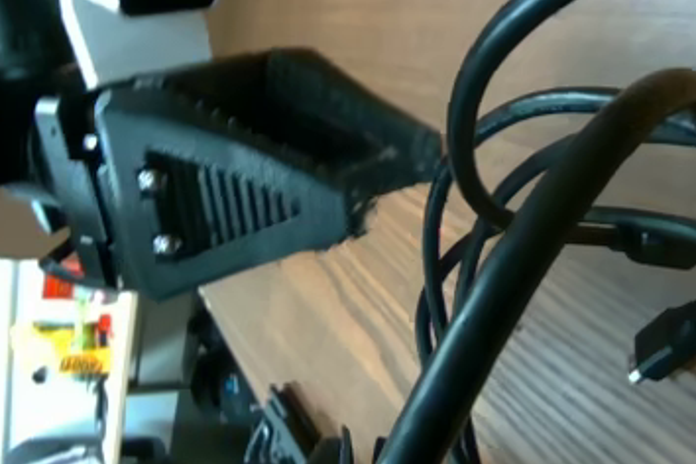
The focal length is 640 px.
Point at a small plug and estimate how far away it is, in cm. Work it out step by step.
Location: (673, 337)
Endpoints: (661, 315), (692, 361)
Size in pixels = √((692 - 661)² + (361 - 315)²) = 55 px
Real size ≈ 1.9 cm
Depth = focal length · real size / size in pixels = 640 · 1.9 / 55 = 22.1 cm
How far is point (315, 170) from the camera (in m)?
0.17
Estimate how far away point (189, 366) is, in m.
2.27
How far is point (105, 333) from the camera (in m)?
2.12
